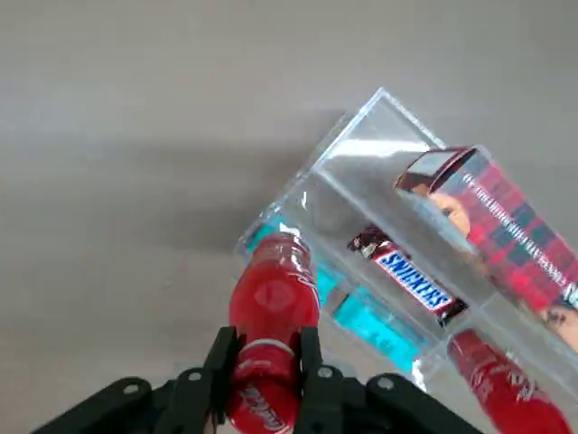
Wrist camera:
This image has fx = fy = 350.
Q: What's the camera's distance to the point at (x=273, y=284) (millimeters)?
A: 184 mm.
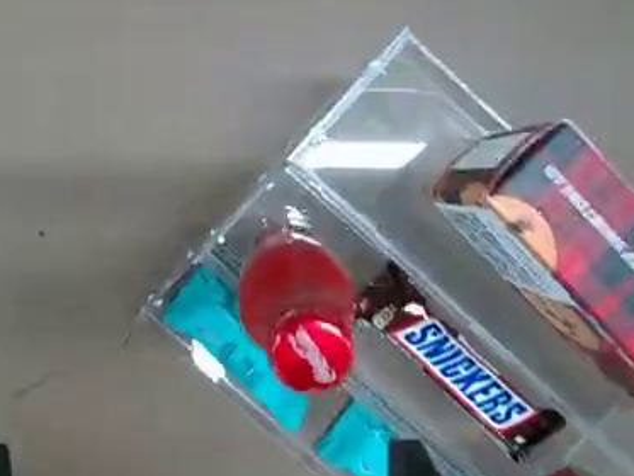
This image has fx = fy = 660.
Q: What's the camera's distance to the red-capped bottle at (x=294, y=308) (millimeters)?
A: 226 mm.
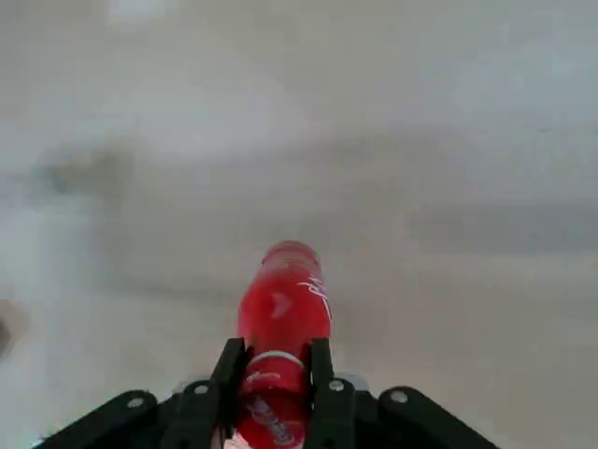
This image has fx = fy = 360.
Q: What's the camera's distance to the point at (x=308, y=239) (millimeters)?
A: 486 mm.
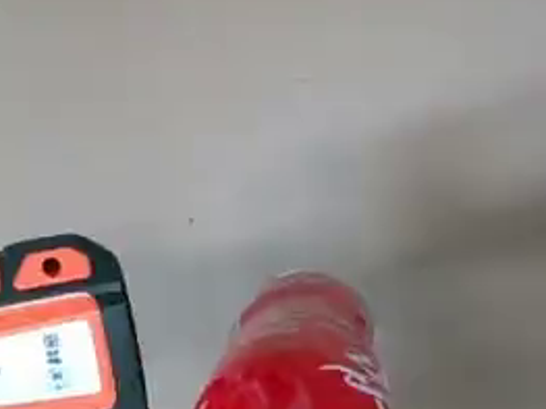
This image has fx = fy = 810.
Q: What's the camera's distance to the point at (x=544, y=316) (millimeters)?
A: 419 mm.
